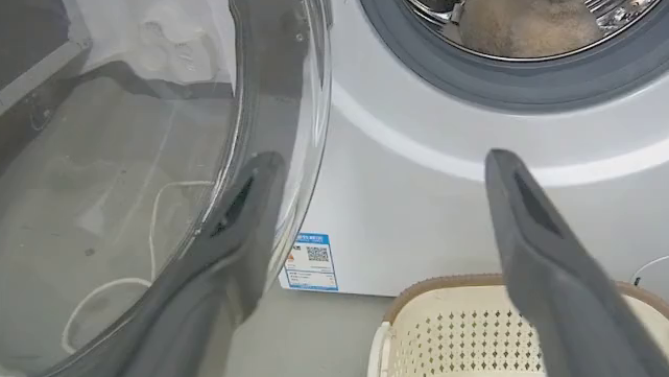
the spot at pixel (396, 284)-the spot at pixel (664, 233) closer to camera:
The spot at pixel (664, 233)
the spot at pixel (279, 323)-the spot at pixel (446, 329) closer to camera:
The spot at pixel (446, 329)
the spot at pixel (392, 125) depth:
0.527 meters
